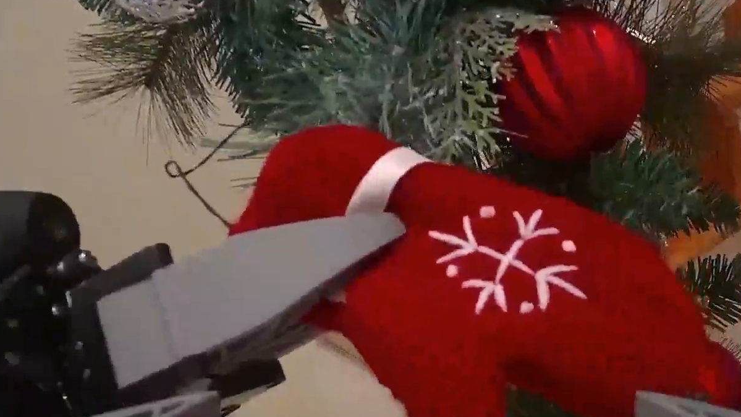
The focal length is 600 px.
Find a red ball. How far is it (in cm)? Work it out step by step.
Pixel: (572, 94)
Endpoints: (552, 160), (599, 12)
Span in the image = √((599 − 552)² + (160 − 12)²) = 155 px
Real span ≈ 7.3 cm
Distance = focal length × real span ÷ span in the image = 600 × 7.3 ÷ 155 = 28.3 cm
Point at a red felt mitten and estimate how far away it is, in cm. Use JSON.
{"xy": [507, 286], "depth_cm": 11.4}
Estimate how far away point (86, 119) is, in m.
1.395
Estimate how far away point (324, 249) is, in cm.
12.0
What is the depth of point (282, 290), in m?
0.120
